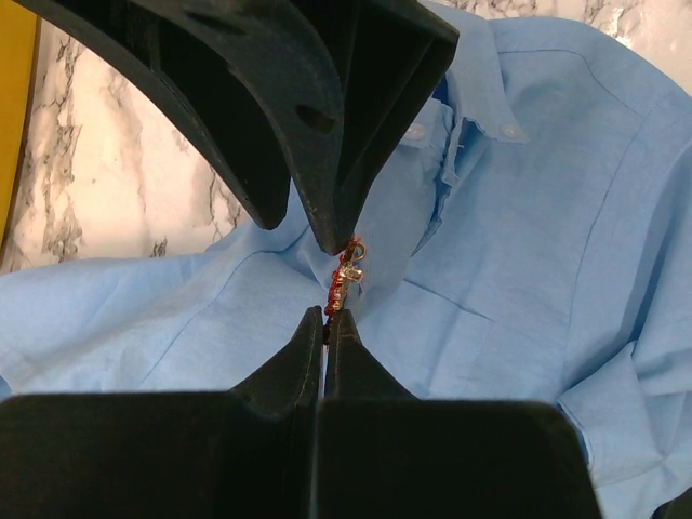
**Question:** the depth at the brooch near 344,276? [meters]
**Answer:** Roughly 0.140 m from the viewpoint.

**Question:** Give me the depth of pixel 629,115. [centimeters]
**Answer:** It's 26.5 cm away.

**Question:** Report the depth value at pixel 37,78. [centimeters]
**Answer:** Around 35.5 cm.

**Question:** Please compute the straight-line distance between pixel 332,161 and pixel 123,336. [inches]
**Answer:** The distance is about 7.1 in.

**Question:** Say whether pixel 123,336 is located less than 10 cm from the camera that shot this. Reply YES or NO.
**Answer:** NO

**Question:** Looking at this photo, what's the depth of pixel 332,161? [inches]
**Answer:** Looks like 3.9 in.

